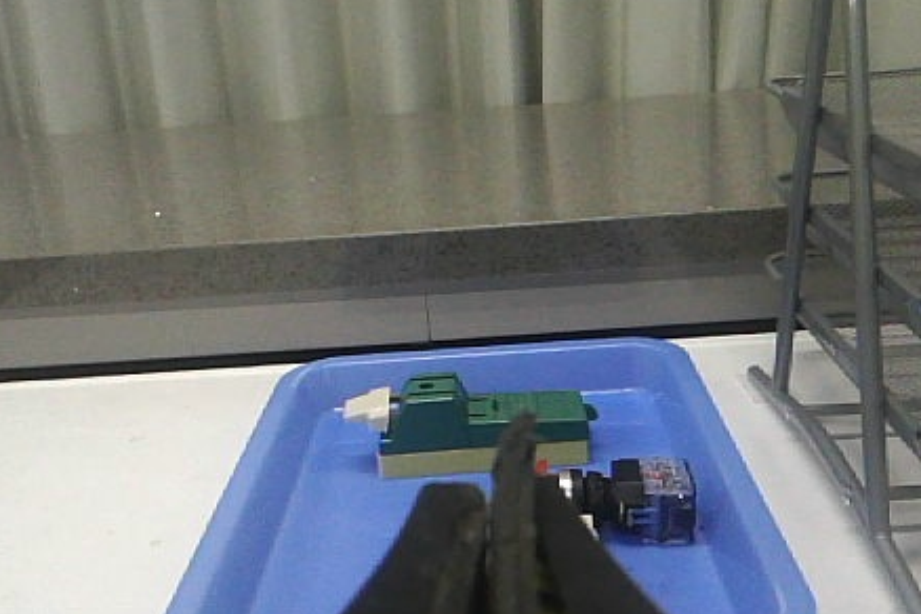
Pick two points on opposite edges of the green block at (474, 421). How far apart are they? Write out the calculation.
True span ≈ 12.2 cm
Opposite edges: (385, 428), (597, 412)
Span in the image = √((597 - 385)² + (428 - 412)²) = 213 px
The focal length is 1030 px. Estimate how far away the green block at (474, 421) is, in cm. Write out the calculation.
Distance = focal length × true span / span in the image = 1030 × 12.2 / 213 = 59.0 cm
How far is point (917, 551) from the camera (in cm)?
48.3
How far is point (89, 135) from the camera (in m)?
1.222
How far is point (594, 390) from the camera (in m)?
0.675
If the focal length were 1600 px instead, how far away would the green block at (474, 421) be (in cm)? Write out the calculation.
Distance = focal length × true span / span in the image = 1600 × 12.2 / 213 = 91.6 cm
